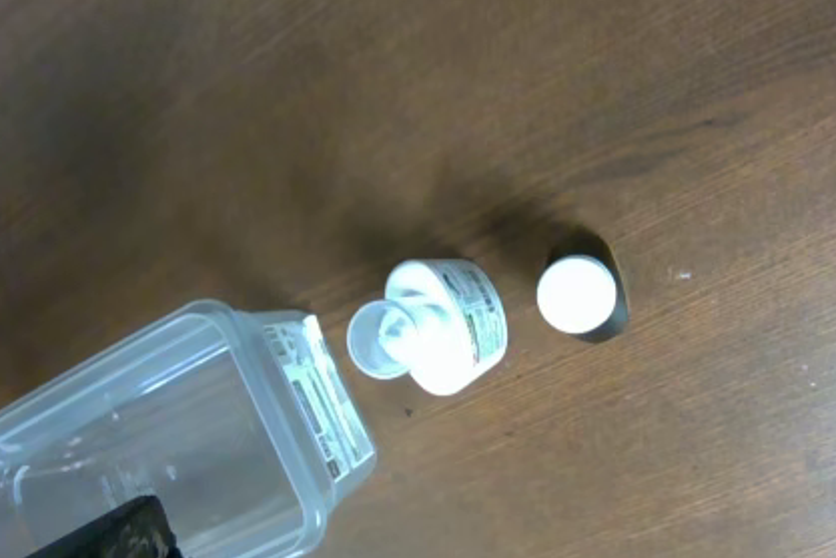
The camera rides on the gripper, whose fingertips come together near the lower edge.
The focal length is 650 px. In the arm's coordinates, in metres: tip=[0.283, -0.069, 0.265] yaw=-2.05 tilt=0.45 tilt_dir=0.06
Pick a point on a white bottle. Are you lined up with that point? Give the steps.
White bottle: at (428, 334)
Spot straight below the gripper: (601, 339)
Error right in the image ≈ -0.065 m
Error up in the image ≈ 0.010 m
Image right, in the arm's axes = (cos(yaw), sin(yaw)) = (cos(-2.05), sin(-2.05)) = (-0.461, -0.887)
Image up, in the arm's axes = (-sin(yaw), cos(yaw)) = (0.887, -0.461)
Move = error right · image right + error up · image up = -0.065 · (-0.461, -0.887) + 0.010 · (0.887, -0.461) = (0.039, 0.053) m
Goal = tip + move = (0.283, -0.069) + (0.039, 0.053) = (0.322, -0.016) m
Distance to move = √(0.039² + 0.053²) = 0.066 m
Lined up (within 0.02 m)? 0.066 ≥ 0.02, so no
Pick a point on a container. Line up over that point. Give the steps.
Container: at (203, 416)
Spot straight below the gripper: (601, 339)
Error right in the image ≈ -0.259 m
Error up in the image ≈ -0.061 m
Image right, in the arm's axes = (cos(yaw), sin(yaw)) = (cos(-2.05), sin(-2.05)) = (-0.461, -0.887)
Image up, in the arm's axes = (-sin(yaw), cos(yaw)) = (0.887, -0.461)
Move = error right · image right + error up · image up = -0.259 · (-0.461, -0.887) + (-0.061) · (0.887, -0.461) = (0.065, 0.258) m
Goal = tip + move = (0.283, -0.069) + (0.065, 0.258) = (0.348, 0.189) m
Distance to move = √(0.065² + 0.258²) = 0.266 m
Already lined up (within 0.02 m)? 0.266 ≥ 0.02, so no
